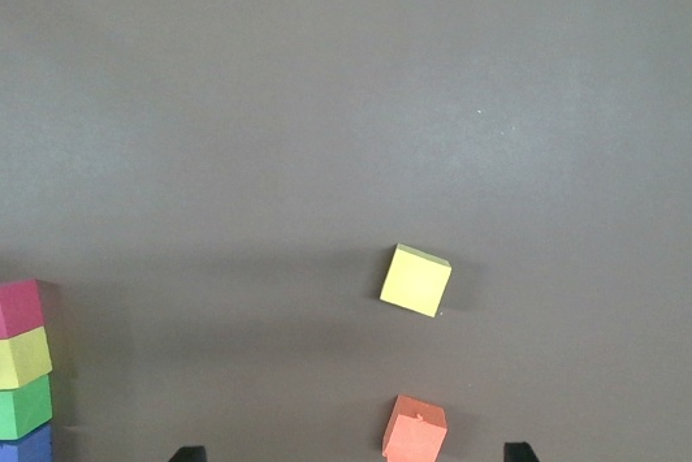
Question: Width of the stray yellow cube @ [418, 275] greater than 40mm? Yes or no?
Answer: yes

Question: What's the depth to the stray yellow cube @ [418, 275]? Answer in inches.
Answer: The stray yellow cube @ [418, 275] is at a depth of 21.4in.

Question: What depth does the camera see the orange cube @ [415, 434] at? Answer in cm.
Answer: The distance from the camera to the orange cube @ [415, 434] is 57.2cm.

